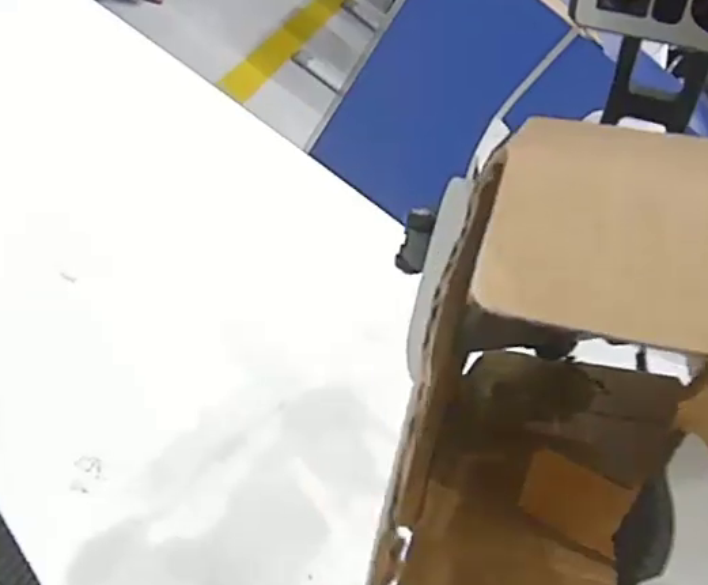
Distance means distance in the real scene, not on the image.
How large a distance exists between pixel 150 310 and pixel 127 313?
0.016 meters

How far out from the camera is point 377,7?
123.48 inches

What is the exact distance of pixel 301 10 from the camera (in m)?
2.672

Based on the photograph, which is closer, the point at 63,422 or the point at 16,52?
the point at 63,422

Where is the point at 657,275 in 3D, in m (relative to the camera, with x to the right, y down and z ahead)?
(0.048, -0.002, 0.107)

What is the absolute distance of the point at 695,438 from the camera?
11.6 centimetres

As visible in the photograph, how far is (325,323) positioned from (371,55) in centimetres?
77.6

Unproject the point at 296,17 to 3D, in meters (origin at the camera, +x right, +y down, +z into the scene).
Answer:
(-0.220, -1.032, 2.628)

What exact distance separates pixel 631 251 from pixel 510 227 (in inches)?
0.76

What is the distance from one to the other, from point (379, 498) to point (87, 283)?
239 millimetres

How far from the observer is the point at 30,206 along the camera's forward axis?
42.5 centimetres

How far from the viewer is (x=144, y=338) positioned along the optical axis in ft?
1.338

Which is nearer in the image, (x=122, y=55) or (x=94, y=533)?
(x=94, y=533)

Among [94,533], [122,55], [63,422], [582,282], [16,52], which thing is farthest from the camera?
[122,55]

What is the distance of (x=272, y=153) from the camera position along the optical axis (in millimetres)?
617

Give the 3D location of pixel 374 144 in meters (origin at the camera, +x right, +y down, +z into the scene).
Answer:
(0.036, -0.264, 1.245)

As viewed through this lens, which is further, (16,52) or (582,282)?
(16,52)

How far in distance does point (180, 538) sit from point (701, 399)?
0.957 ft

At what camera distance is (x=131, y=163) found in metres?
0.504

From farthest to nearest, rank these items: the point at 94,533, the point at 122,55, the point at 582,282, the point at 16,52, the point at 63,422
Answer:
1. the point at 122,55
2. the point at 16,52
3. the point at 63,422
4. the point at 94,533
5. the point at 582,282

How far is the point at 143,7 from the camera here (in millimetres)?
2075

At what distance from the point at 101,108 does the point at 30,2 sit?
12.6cm

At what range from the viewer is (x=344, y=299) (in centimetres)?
54.3
